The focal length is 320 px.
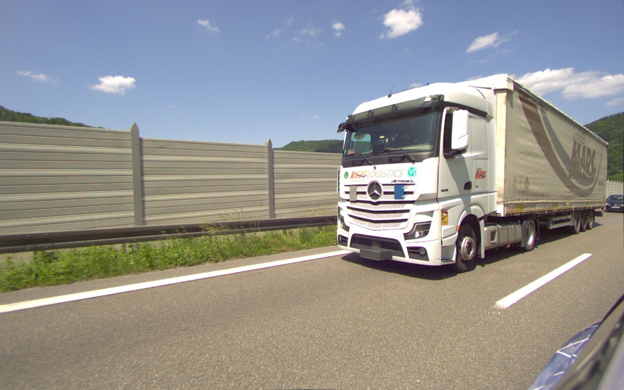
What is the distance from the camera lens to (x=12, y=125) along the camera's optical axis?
261 inches

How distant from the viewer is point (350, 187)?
7.10m

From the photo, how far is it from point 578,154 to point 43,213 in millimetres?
16069

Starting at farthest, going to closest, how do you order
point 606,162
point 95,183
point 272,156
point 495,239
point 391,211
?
1. point 606,162
2. point 272,156
3. point 95,183
4. point 495,239
5. point 391,211

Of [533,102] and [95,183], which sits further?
[533,102]

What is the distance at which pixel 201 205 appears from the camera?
918 cm

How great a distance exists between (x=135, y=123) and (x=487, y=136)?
321 inches

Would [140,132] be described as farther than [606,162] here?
No

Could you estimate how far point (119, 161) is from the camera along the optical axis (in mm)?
7891

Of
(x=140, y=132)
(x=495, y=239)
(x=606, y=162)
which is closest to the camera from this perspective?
(x=495, y=239)

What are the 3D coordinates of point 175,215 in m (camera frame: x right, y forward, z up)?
(-3.59, 8.75, -0.64)

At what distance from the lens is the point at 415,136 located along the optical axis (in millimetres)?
8182

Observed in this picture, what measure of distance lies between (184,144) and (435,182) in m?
6.60

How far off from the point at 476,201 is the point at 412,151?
1756 mm

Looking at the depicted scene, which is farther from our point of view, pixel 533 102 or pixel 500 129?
pixel 533 102

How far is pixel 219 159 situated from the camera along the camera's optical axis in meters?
9.53

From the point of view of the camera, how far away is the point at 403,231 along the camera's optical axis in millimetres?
5977

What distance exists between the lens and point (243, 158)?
1006 centimetres

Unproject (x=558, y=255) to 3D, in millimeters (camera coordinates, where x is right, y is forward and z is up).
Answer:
(5953, 7656, -1473)

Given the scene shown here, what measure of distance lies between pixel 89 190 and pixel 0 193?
151cm

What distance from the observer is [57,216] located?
7.10m

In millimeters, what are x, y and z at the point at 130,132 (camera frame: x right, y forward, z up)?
(-4412, 8009, 1400)

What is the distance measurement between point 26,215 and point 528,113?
11.6 metres
